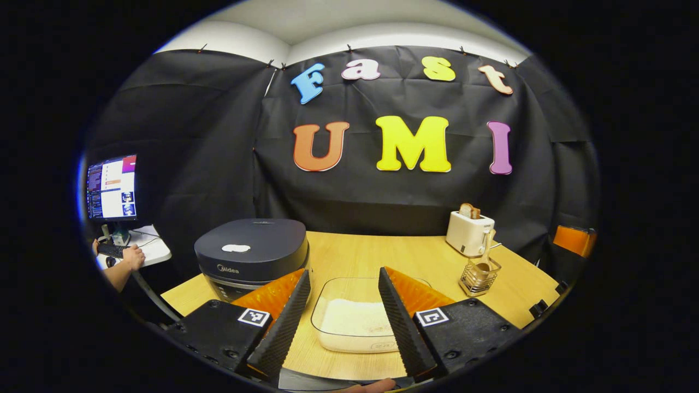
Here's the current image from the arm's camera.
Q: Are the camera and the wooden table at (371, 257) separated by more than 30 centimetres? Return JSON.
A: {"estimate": true}
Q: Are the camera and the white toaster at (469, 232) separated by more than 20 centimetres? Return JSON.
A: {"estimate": true}
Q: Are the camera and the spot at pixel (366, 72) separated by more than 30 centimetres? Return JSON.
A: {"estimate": true}
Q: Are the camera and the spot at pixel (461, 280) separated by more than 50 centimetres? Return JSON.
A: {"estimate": false}
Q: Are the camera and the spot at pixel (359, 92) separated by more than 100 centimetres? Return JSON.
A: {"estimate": false}
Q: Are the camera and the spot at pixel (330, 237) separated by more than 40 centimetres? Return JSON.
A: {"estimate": true}
